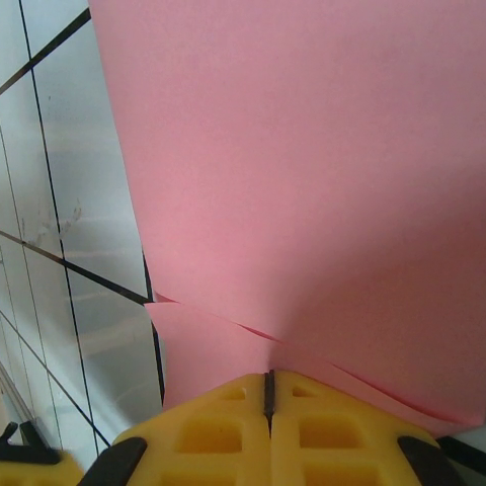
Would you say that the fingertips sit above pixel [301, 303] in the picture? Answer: No
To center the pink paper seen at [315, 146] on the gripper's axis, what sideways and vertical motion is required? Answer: 0.8 cm to the right; 5.6 cm up
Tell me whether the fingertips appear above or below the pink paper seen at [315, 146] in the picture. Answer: Below
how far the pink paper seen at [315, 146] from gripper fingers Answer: About 5.7 cm
